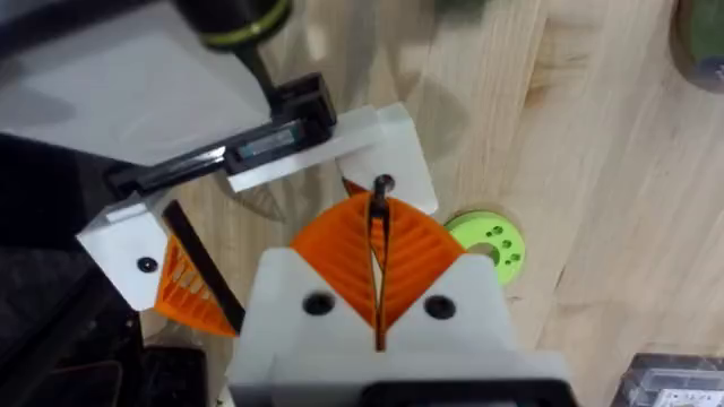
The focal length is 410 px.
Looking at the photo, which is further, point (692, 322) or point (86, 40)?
point (692, 322)

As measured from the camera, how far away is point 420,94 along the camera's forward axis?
36.0 cm

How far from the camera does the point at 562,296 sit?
1.496ft

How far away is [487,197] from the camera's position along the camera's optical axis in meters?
0.403

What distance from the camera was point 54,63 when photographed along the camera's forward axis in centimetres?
8.9

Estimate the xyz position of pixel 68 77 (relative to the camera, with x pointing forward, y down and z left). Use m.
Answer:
(0.095, -0.028, 0.068)

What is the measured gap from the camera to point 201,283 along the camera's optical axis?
0.768 feet

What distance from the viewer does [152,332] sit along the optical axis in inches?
18.55

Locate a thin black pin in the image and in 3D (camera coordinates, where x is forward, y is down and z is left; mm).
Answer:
(380, 208), at (170, 5, -6)

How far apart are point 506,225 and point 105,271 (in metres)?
0.324

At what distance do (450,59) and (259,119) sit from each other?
232 mm

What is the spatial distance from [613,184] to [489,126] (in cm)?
14.2

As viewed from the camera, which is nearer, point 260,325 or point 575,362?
point 260,325

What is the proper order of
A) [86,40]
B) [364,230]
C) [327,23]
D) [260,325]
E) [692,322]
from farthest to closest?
[692,322], [327,23], [364,230], [260,325], [86,40]

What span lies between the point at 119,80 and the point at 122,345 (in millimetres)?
1515

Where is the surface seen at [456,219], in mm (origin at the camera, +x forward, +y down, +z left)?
(403, 22, -87)

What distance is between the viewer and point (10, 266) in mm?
1477

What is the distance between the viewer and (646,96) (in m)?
0.366
